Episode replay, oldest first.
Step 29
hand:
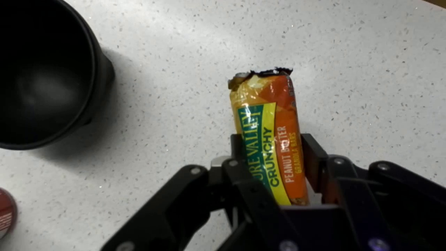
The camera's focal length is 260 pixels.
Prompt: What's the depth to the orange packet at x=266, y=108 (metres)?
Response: Measured from the camera, the orange packet at x=266, y=108 is 0.160 m away.

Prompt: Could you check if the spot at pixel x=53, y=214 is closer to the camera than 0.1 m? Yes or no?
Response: No.

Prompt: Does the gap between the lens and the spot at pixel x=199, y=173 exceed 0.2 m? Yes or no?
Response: No.

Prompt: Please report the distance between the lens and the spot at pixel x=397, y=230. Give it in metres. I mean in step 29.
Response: The distance from the camera to the spot at pixel x=397, y=230 is 0.113 m.

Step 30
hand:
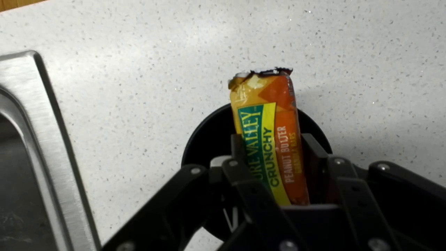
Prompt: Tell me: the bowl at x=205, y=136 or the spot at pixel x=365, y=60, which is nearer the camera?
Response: Of the bowl at x=205, y=136 and the spot at pixel x=365, y=60, the shallower in depth is the bowl at x=205, y=136.

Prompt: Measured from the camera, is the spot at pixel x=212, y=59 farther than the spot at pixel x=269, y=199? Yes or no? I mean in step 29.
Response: Yes.

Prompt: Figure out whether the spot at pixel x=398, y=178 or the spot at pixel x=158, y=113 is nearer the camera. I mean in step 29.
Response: Comparing the spot at pixel x=158, y=113 and the spot at pixel x=398, y=178, the smaller distance from the camera belongs to the spot at pixel x=398, y=178.

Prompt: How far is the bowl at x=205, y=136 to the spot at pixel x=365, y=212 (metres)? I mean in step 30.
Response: From the bowl at x=205, y=136 to the spot at pixel x=365, y=212 it is 0.137 m.

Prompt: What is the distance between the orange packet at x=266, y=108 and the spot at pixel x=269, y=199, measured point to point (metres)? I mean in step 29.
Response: In the real scene, the orange packet at x=266, y=108 and the spot at pixel x=269, y=199 are separated by 0.077 m, point to point.

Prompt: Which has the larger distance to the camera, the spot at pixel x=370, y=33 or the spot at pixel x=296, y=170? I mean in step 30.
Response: Comparing the spot at pixel x=296, y=170 and the spot at pixel x=370, y=33, the more distant object is the spot at pixel x=370, y=33.

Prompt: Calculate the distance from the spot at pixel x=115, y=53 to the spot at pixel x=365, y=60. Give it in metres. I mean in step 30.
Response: The spot at pixel x=115, y=53 and the spot at pixel x=365, y=60 sit about 0.249 m from each other.

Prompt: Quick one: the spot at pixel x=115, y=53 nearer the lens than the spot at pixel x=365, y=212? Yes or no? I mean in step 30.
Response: No.

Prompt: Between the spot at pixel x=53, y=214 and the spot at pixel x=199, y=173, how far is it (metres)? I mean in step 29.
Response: A string stretched from the spot at pixel x=199, y=173 to the spot at pixel x=53, y=214 would measure 0.217 m.

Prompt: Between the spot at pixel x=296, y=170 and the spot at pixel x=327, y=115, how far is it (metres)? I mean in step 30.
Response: Measured in 3D, the distance from the spot at pixel x=327, y=115 to the spot at pixel x=296, y=170 is 0.125 m.

